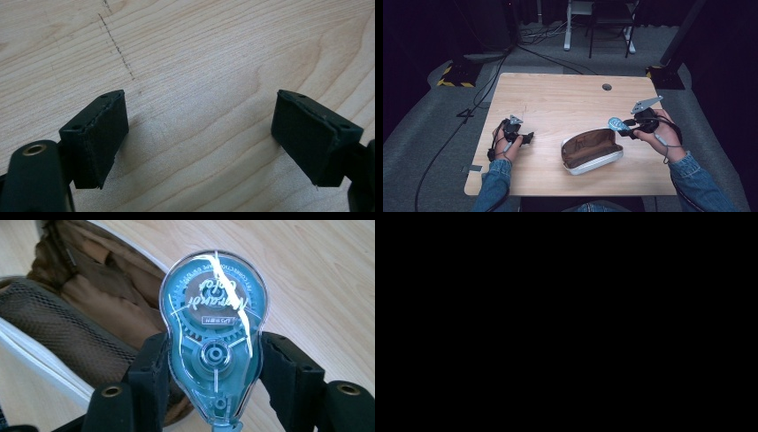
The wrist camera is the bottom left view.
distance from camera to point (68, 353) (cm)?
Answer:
19.1 centimeters.
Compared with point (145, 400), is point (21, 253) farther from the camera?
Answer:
Yes.
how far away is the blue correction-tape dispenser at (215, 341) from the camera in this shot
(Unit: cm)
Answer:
8.5 centimeters.
